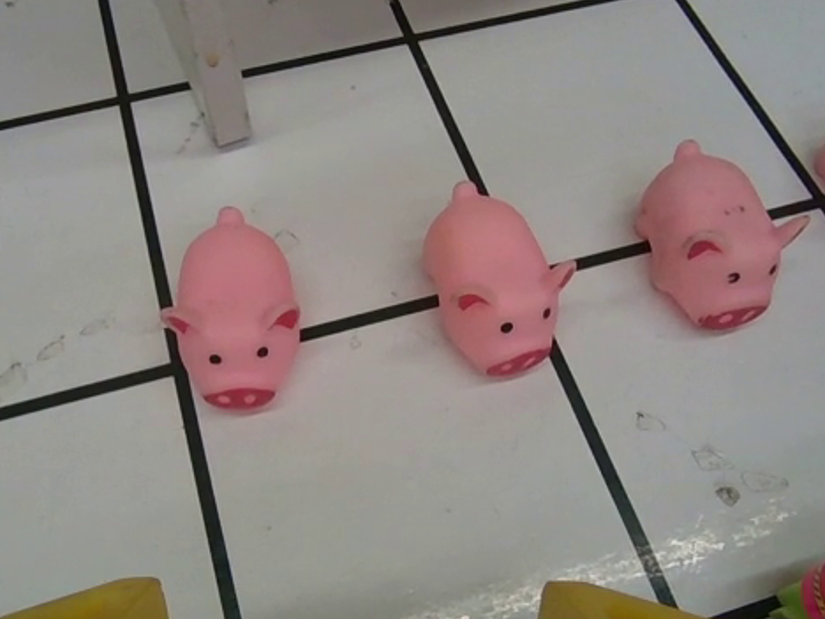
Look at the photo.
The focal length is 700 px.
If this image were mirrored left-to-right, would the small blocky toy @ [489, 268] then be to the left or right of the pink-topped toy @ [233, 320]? left
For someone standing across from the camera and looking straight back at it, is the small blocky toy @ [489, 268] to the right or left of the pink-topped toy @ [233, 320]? left
